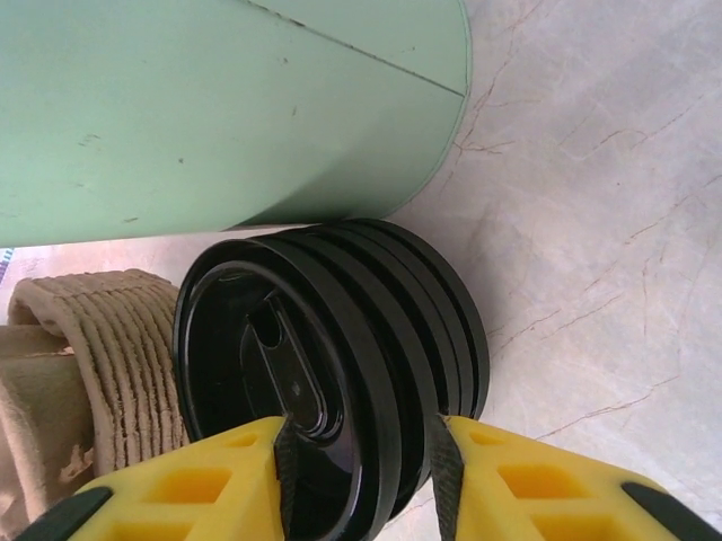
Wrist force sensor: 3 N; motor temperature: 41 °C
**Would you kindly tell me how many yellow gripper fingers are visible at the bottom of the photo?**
Two yellow fingers

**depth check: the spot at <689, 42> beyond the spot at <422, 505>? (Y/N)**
N

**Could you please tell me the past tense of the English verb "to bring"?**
It is "brought"

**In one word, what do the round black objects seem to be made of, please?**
Plastic

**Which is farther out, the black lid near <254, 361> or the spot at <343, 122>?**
black lid near <254, 361>

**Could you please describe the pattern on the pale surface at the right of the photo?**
Marble-like reddish-brown veins

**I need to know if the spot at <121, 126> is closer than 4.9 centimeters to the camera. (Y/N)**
N

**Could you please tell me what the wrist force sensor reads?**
3 N

